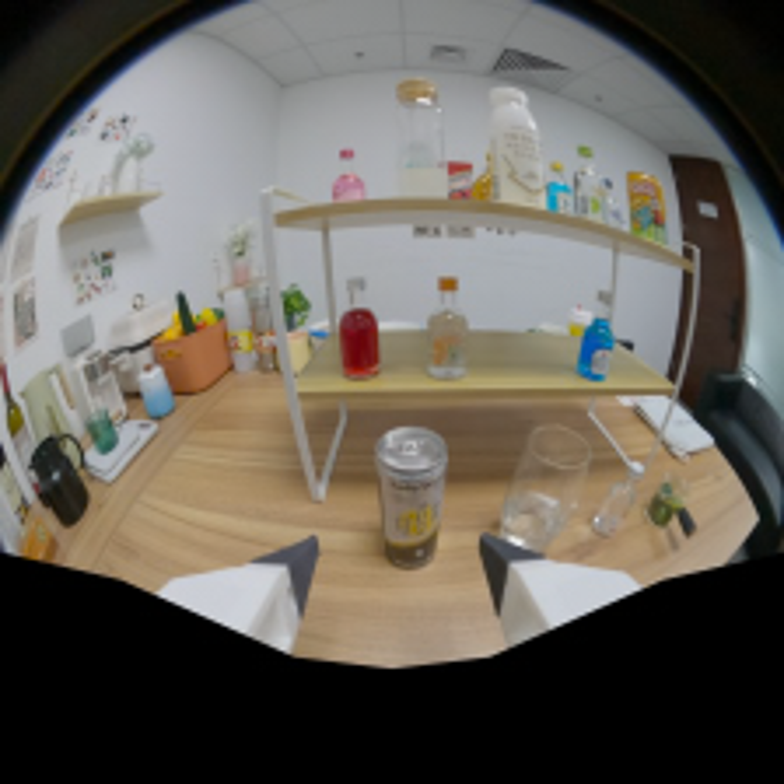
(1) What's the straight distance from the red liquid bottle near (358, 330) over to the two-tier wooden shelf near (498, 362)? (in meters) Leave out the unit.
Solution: 0.17
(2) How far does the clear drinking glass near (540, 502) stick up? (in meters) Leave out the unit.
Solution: 0.14
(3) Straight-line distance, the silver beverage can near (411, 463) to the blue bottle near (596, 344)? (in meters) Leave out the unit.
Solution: 0.24
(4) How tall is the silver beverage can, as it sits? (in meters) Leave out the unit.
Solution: 0.15
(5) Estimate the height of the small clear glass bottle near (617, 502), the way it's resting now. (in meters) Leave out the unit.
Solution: 0.08
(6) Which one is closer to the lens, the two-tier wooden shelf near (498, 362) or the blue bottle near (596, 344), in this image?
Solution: blue bottle
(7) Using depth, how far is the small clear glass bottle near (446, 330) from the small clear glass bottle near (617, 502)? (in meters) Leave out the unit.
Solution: 0.27
